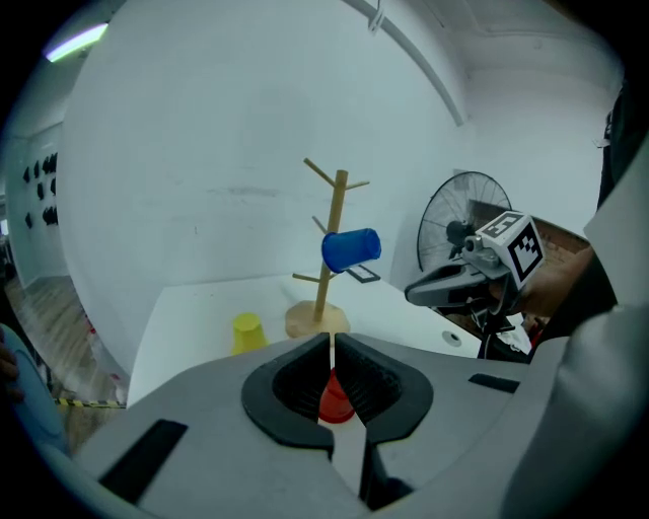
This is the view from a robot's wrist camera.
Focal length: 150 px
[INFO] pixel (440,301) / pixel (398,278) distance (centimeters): 101.2
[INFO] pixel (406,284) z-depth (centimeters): 122.1
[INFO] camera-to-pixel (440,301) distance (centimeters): 16.4
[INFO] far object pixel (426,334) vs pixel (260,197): pixel (260,197)
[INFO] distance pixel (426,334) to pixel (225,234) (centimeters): 66.1
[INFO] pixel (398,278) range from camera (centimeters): 109.4
